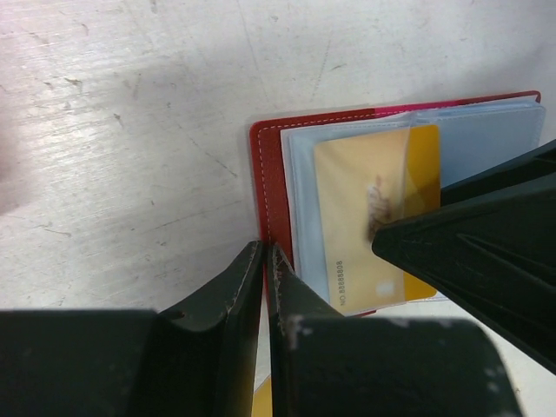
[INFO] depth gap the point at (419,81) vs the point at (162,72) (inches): 1.4
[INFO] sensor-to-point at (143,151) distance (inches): 5.0
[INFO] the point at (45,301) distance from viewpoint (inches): 5.1
